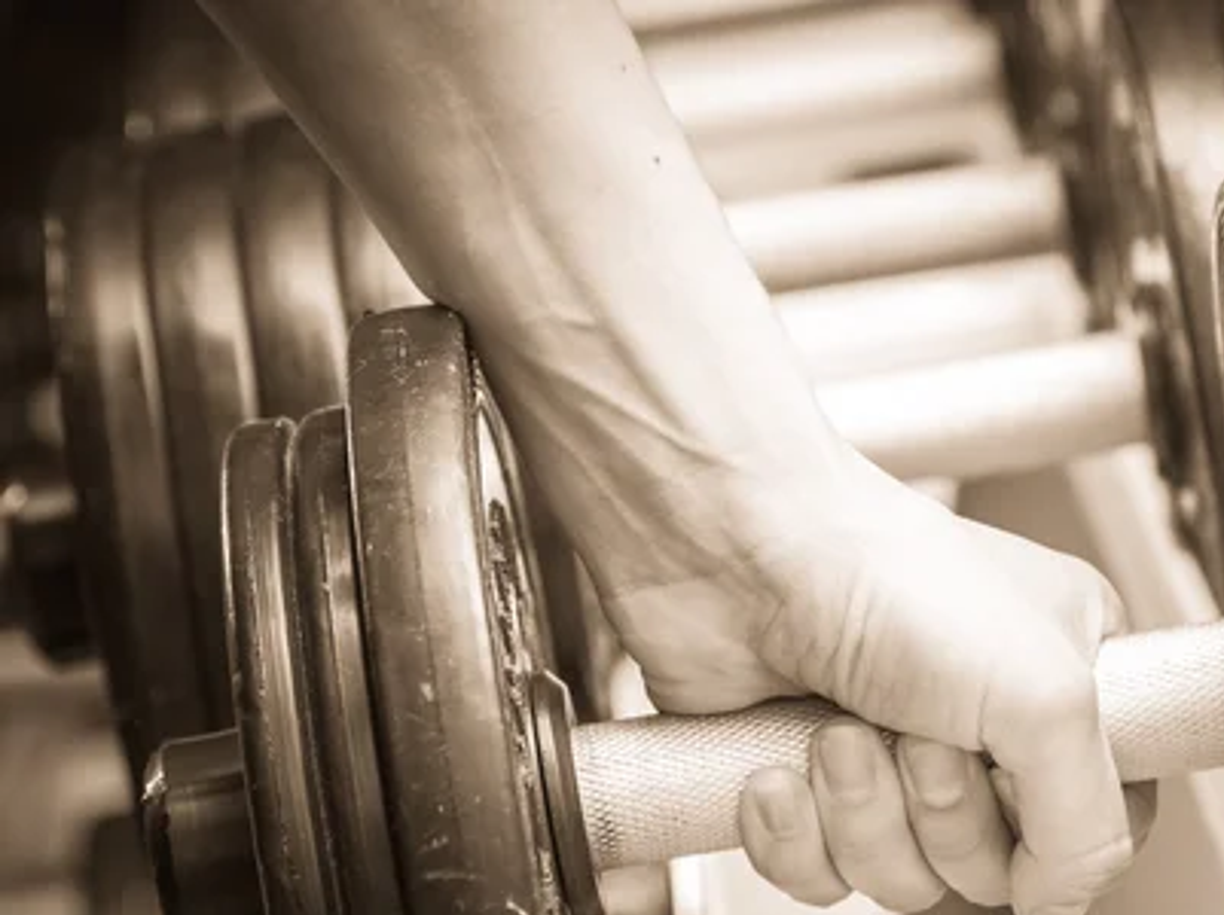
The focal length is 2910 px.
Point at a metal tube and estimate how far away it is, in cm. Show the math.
Position in the image: (901, 224)
Edge pixels: (743, 245), (1066, 205)
Apparent size = √((1066 − 743)² + (245 − 205)²) = 325 px
True size ≈ 10.1 cm
Depth = focal length × true size / apparent size = 2910 × 10.1 / 325 = 90.4 cm
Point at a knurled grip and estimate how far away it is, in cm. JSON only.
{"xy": [718, 754], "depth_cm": 61.6}
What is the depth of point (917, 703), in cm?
61.0
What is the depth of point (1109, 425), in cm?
80.4
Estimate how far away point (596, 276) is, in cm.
60.5
